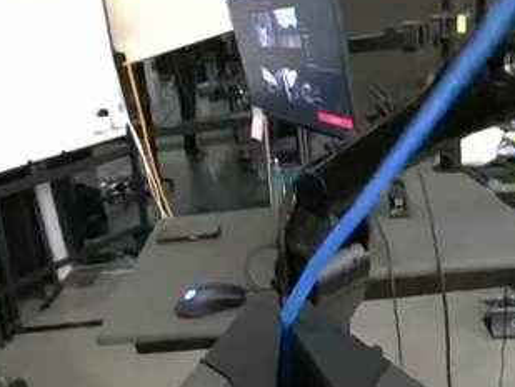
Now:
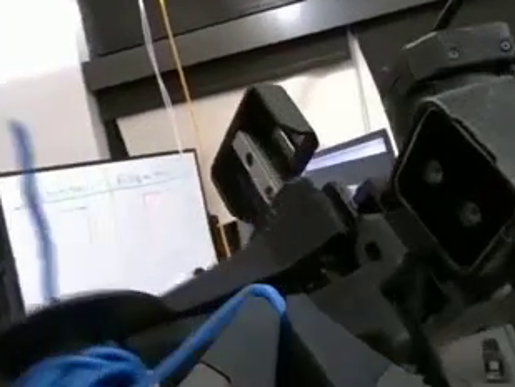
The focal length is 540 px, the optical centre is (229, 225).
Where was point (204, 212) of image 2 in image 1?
[109, 48]
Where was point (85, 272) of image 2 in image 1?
out of view
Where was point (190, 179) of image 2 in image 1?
[94, 8]
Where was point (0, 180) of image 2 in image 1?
out of view
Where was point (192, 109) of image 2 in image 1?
out of view
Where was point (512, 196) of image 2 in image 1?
moved
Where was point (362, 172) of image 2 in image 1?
out of view
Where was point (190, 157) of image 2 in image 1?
out of view
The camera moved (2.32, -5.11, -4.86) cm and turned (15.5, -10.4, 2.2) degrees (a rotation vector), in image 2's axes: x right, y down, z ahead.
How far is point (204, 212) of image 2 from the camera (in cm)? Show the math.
Match in image 1: (109, 48)
Lens distortion: small
Corrected for the turn = (109, 48) rotated by (-15.5, 10.4, -2.2) degrees = (209, 205)
Parallax in y = 205 - 212 = -7 px, too small to triangulate
Depth by eye ≈ 324.4 cm
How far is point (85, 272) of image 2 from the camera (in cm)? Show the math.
Match in image 1: out of view, so can't triangulate
Depth by eye ≈ 275.1 cm
